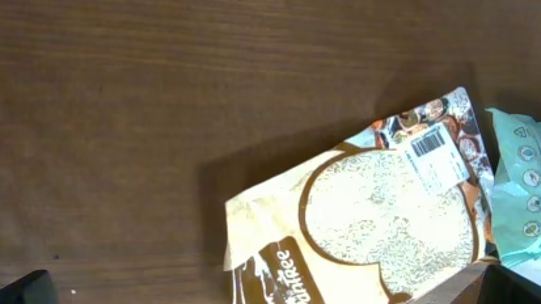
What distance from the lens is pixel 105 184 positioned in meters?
0.313

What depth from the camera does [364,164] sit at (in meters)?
0.328

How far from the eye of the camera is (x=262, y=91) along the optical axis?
1.066ft

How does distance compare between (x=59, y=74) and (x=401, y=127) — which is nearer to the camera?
(x=59, y=74)

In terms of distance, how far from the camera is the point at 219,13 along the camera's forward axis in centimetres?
31.6

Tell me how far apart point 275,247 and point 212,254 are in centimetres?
5.2

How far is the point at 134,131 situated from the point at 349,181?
0.165 metres

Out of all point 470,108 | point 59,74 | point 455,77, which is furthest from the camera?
point 455,77

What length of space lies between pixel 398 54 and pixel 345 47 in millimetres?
45

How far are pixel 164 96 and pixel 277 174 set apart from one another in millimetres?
104

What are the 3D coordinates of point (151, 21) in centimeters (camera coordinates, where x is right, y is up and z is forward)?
(-8.7, 9.6, 30.9)

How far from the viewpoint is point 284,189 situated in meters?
0.311

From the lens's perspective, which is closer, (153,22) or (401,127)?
(153,22)

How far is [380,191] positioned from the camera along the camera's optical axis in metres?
0.331

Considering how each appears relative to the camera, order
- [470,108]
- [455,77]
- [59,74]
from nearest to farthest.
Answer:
[59,74], [470,108], [455,77]

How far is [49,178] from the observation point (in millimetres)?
307

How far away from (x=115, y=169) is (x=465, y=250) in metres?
0.276

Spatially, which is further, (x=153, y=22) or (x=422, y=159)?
(x=422, y=159)

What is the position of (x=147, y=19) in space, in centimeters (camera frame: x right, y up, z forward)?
(-9.0, 9.7, 30.8)

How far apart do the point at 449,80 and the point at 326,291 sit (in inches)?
7.71

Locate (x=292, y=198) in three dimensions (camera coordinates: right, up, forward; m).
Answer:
(0.016, -0.034, 0.313)

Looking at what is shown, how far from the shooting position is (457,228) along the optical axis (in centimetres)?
33.5

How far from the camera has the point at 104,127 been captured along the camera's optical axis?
0.310 metres
